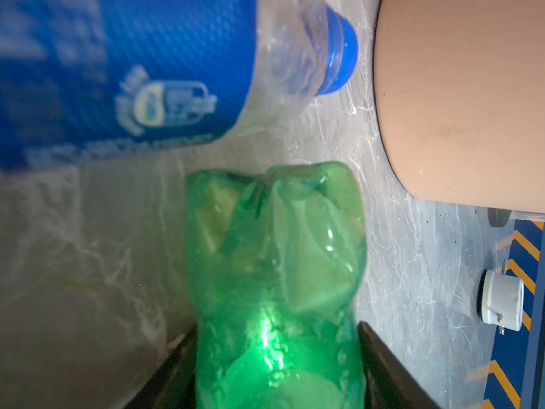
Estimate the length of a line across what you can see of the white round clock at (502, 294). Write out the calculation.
Actual size ≈ 7.9 cm
Edge pixels: (496, 325), (506, 275)
Size in the image = √((506 − 496)² + (325 − 275)²) = 51 px
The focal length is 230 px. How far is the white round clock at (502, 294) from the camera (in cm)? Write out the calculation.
Distance = focal length × actual size ÷ size in the image = 230 × 7.9 ÷ 51 = 35.6 cm
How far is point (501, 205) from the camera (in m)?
0.162
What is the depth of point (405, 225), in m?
0.211
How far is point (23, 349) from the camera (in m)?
0.066
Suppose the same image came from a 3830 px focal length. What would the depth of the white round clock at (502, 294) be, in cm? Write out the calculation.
Distance = focal length × actual size ÷ size in the image = 3830 × 7.9 ÷ 51 = 593.3 cm
